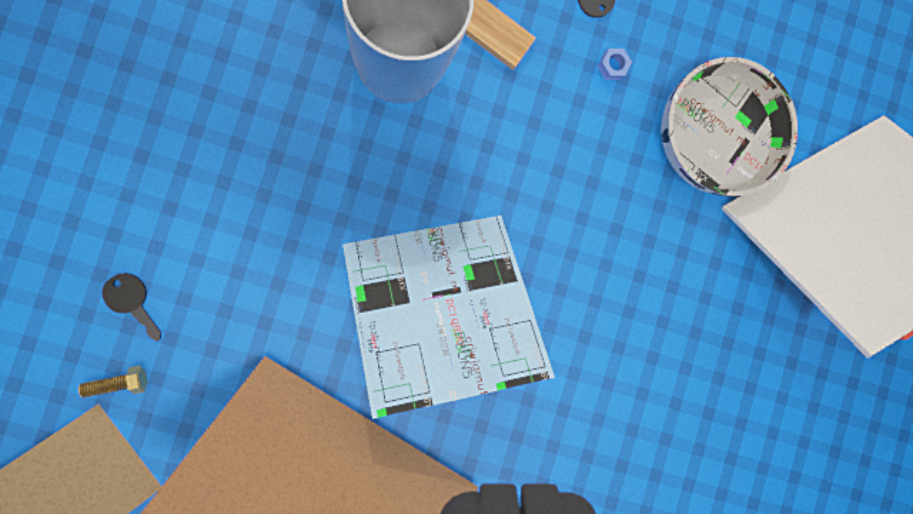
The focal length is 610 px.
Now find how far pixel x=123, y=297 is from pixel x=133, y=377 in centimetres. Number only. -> 4.3
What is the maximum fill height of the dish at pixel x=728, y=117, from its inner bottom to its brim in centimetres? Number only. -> 1.6
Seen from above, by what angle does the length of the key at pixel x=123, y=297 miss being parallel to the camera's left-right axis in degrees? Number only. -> 46
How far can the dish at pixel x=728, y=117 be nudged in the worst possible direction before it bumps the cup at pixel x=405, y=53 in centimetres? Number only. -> 13.1
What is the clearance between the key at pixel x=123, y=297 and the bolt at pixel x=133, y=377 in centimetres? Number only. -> 1.5
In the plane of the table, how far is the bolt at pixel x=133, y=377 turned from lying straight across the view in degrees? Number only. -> 10
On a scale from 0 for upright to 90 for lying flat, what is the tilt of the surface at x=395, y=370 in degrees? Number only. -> 60
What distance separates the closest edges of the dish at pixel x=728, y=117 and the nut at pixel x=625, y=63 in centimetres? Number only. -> 2.9
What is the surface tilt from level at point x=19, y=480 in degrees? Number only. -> 13
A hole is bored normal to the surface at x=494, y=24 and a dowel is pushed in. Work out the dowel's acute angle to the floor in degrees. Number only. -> 90
